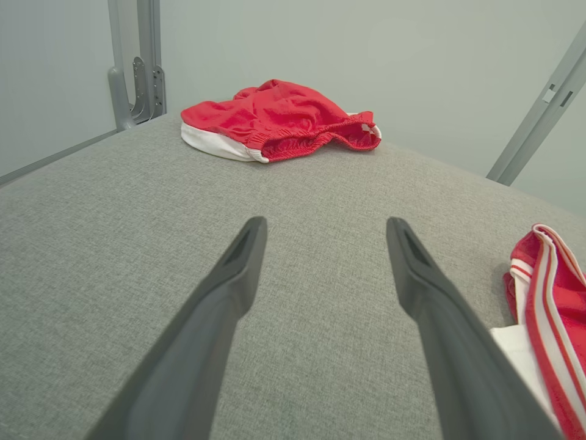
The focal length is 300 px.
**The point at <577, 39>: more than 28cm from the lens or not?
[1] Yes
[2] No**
1

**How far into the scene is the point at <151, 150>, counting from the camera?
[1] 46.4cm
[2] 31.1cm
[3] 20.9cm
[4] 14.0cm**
2

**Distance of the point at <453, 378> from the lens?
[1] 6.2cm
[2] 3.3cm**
1

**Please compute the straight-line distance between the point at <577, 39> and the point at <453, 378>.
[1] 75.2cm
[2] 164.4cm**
1

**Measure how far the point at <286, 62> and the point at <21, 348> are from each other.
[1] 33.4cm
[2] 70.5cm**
2

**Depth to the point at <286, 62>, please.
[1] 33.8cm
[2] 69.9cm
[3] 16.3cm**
2

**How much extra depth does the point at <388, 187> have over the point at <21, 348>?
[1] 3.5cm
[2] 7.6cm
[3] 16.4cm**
3

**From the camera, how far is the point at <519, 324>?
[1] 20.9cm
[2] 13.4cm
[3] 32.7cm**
1

